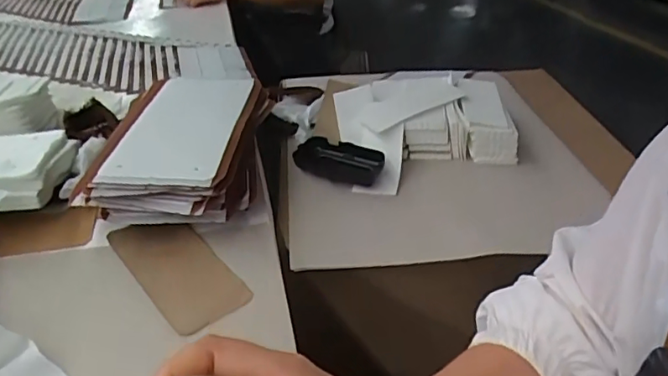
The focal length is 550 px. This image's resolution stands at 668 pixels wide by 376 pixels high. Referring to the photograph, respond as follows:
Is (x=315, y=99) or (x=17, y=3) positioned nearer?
(x=315, y=99)

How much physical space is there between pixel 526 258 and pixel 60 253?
45.4cm

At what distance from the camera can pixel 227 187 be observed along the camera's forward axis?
535 millimetres

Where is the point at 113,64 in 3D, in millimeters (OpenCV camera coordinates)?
(-388, -218, 973)

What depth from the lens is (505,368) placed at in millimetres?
348

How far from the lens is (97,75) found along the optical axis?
35.22 inches

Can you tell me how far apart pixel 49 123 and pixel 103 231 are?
24.9 cm

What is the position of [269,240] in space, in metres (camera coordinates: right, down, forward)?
(-0.062, 0.051, 0.535)

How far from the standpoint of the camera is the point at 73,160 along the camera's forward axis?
0.617 metres

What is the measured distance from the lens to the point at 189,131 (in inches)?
31.11

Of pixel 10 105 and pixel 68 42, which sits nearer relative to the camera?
pixel 10 105

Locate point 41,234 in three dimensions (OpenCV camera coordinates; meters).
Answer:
(-0.289, 0.046, 0.546)

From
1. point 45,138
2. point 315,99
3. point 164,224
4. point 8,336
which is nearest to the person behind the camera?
point 8,336

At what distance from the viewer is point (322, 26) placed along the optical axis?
1.732 m

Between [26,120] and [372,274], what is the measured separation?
46.3cm

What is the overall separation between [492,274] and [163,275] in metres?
0.321

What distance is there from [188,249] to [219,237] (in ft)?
0.112

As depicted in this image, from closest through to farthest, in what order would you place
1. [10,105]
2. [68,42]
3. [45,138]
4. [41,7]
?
1. [45,138]
2. [10,105]
3. [68,42]
4. [41,7]

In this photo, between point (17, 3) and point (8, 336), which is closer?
point (8, 336)

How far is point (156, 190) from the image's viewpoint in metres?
0.512

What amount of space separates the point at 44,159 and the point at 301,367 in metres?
0.403

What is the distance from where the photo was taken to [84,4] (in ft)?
3.955

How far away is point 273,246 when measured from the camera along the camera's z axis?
1.727ft
